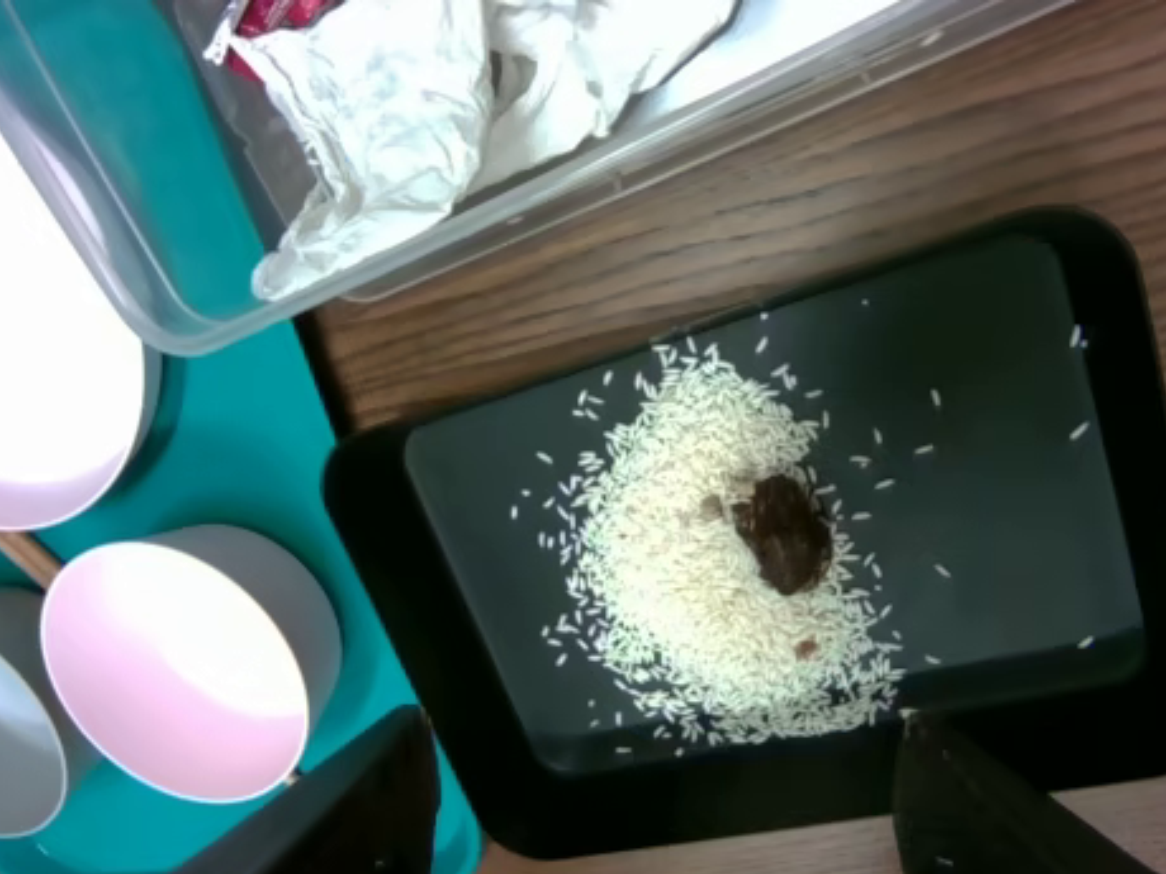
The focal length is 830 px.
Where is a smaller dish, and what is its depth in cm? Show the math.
Location: (188, 629)
Edges: (55, 585), (318, 716)
Span in the image = √((318 − 55)² + (716 − 585)²) = 294 px
Actual span ≈ 11.8 cm
Depth = focal length × actual span ÷ span in the image = 830 × 11.8 ÷ 294 = 33.3 cm
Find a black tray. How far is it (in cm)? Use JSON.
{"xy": [1043, 510], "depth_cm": 28.1}
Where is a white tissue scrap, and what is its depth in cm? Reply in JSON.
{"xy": [373, 77], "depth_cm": 23.2}
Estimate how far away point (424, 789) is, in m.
0.091
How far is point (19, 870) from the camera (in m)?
0.444
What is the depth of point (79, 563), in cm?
31.5
